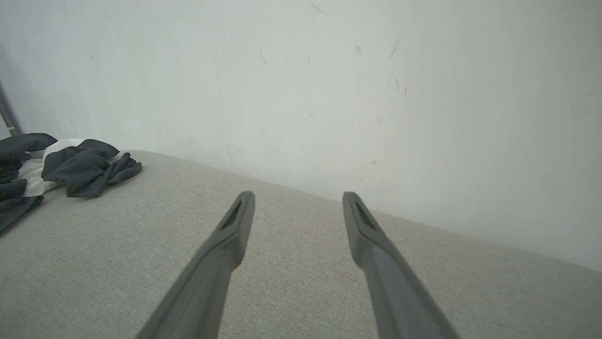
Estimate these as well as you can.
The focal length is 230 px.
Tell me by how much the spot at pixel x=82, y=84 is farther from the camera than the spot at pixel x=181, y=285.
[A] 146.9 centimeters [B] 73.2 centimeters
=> [B] 73.2 centimeters
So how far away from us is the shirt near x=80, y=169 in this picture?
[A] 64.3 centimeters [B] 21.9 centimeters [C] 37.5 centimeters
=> [C] 37.5 centimeters
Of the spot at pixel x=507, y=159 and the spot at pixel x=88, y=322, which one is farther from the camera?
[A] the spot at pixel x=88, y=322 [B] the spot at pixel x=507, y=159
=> [B] the spot at pixel x=507, y=159
